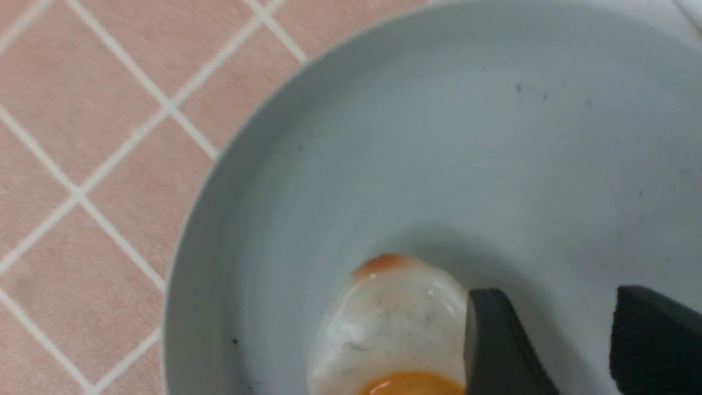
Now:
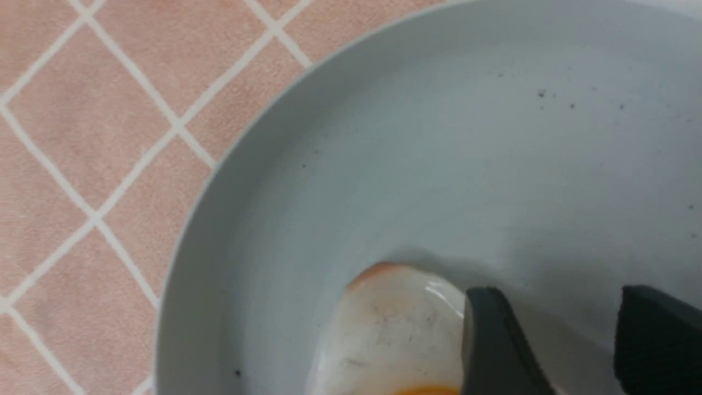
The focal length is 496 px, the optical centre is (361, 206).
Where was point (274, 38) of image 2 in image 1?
[262, 24]
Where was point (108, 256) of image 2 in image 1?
[94, 232]
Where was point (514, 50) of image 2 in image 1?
[486, 49]
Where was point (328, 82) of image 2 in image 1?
[318, 71]
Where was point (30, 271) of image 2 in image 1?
[12, 246]
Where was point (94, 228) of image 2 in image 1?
[77, 204]
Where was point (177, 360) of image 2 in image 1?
[174, 330]
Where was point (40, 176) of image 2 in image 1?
[19, 152]
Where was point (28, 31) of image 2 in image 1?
out of view
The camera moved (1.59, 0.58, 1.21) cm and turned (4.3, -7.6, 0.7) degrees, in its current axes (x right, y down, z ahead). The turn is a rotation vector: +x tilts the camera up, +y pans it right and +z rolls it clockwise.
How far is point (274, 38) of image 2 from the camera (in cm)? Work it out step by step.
Same point in image 1: (262, 24)
Lens distortion: small
Corrected for the turn = (262, 24) rotated by (-4.3, 7.6, -0.7) degrees = (329, 69)
Parallax in x = 329 − 274 = 55 px
Pixels from centre = 329 − 361 = -32 px
Depth = (focal length × move right − pixels from centre × move ahead) ÷ parallax = (496 × 1.59 − (-32) × 1.21) ÷ 55 = (788.64 − (-38.72)) ÷ 55 = 827.36 ÷ 55 = 15.0 cm
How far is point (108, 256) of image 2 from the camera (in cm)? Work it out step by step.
Same point in image 1: (94, 232)
Lens distortion: small
Corrected for the turn = (94, 232) rotated by (-4.3, 7.6, -0.7) degrees = (173, 270)
Parallax in x = 173 − 108 = 65 px
Pixels from centre = 173 − 361 = -188 px
Depth = (focal length × move right − pixels from centre × move ahead) ÷ parallax = (496 × 1.59 − (-188) × 1.21) ÷ 65 = (788.64 − (-227.48)) ÷ 65 = 1016.12 ÷ 65 = 15.6 cm
